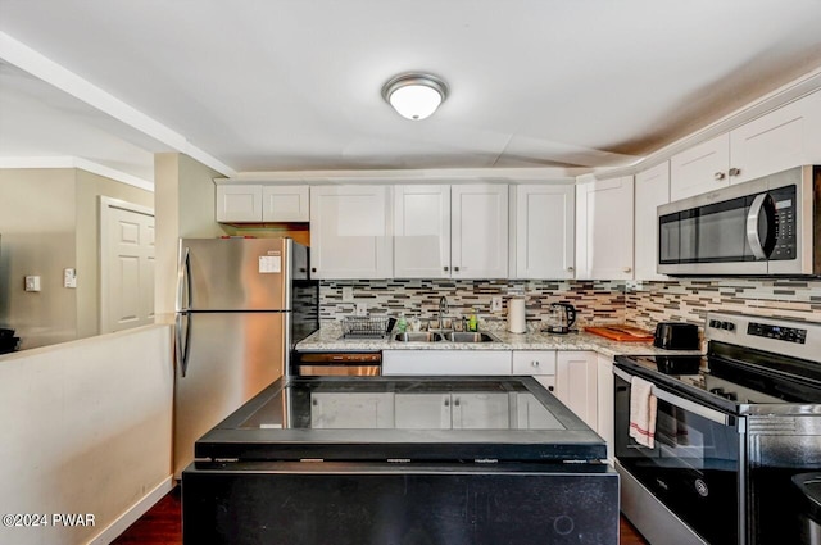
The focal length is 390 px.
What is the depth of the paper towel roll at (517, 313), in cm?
308.4
